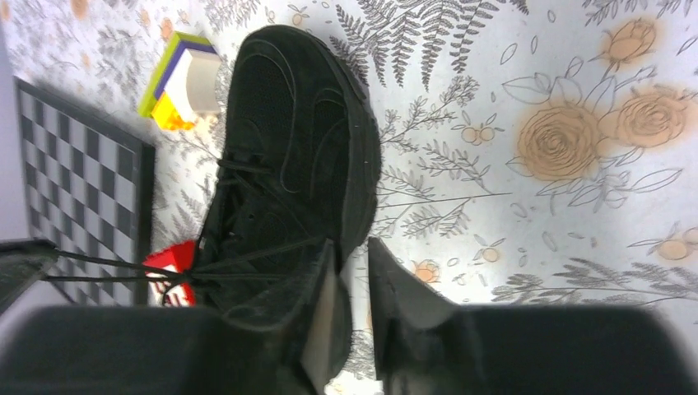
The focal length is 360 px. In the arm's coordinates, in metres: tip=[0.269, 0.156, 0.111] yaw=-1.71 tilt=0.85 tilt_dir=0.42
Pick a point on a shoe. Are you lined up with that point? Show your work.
Shoe: pixel (294, 197)
Spot straight below the gripper: (435, 202)
Offset right in the image ≈ -0.064 m
Offset up in the image ≈ 0.009 m
Image right, in the arm's axes = (cos(yaw), sin(yaw)) = (cos(-1.71), sin(-1.71)) = (-0.139, -0.990)
Image up, in the arm's axes = (-sin(yaw), cos(yaw)) = (0.990, -0.139)
Move = offset right * image right + offset up * image up = -0.064 * (-0.139, -0.990) + 0.009 * (0.990, -0.139) = (0.018, 0.062) m
Goal = tip + move = (0.269, 0.156) + (0.018, 0.062) = (0.287, 0.218) m
Distance to move = sqrt(0.018^2 + 0.062^2) = 0.065 m
Lined up (within 0.02 m)? 0.065 >= 0.02, so no
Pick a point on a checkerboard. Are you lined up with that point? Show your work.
Checkerboard: pixel (88, 162)
Spot straight below the gripper: (435, 202)
Offset right in the image ≈ -0.430 m
Offset up in the image ≈ 0.015 m
Image right, in the arm's axes = (cos(yaw), sin(yaw)) = (cos(-1.71), sin(-1.71)) = (-0.139, -0.990)
Image up, in the arm's axes = (-sin(yaw), cos(yaw)) = (0.990, -0.139)
Move = offset right * image right + offset up * image up = -0.430 * (-0.139, -0.990) + 0.015 * (0.990, -0.139) = (0.075, 0.424) m
Goal = tip + move = (0.269, 0.156) + (0.075, 0.424) = (0.344, 0.580) m
Distance to move = sqrt(0.075^2 + 0.424^2) = 0.431 m
Lined up (within 0.02 m)? 0.431 >= 0.02, so no
